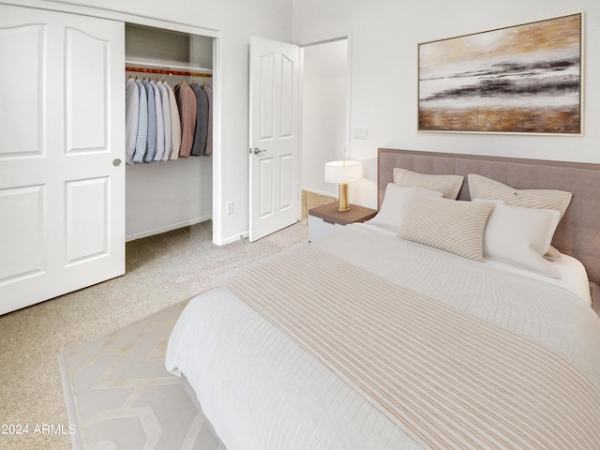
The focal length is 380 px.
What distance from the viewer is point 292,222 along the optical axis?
446 centimetres

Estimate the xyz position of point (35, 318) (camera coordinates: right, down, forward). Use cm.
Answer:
(-169, 60, 242)

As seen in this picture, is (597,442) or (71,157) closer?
(597,442)

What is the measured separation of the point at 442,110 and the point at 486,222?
3.77 ft

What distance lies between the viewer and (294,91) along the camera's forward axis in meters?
4.16

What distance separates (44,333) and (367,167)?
2.80 metres

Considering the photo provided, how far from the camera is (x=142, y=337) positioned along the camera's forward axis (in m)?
2.25

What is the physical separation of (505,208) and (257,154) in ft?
7.69

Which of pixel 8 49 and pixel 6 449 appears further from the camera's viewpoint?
pixel 8 49

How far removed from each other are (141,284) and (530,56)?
10.4ft

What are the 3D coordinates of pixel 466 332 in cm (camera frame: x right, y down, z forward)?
(60, 39, 136)

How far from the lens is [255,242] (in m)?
3.90

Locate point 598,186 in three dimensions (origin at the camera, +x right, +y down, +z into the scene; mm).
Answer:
(1731, -225, 2197)

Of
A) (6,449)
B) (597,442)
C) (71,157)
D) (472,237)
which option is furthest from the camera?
(71,157)

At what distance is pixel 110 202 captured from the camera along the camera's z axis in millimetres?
2891

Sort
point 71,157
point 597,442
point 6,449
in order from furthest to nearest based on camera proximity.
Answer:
point 71,157, point 6,449, point 597,442

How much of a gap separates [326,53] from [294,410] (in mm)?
5031

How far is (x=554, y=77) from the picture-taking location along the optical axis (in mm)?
2387

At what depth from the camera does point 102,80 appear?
2695mm

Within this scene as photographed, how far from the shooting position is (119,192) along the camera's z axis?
2.93 metres

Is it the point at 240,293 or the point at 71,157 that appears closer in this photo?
the point at 240,293

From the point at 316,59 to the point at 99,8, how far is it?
11.0 ft

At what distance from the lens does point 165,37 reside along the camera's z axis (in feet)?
12.4
